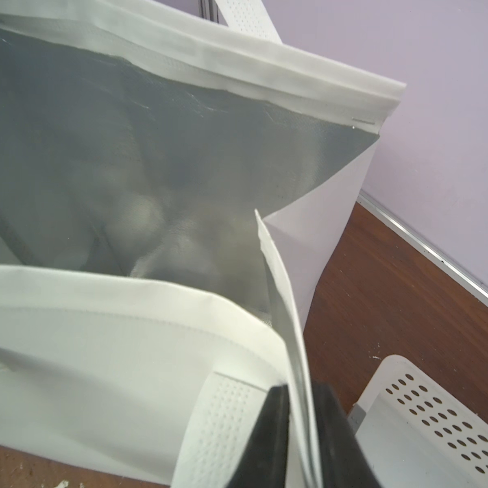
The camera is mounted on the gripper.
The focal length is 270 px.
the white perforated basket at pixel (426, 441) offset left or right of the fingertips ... Right 151 mm
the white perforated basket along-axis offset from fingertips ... 119 mm
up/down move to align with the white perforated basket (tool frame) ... Down 227 mm
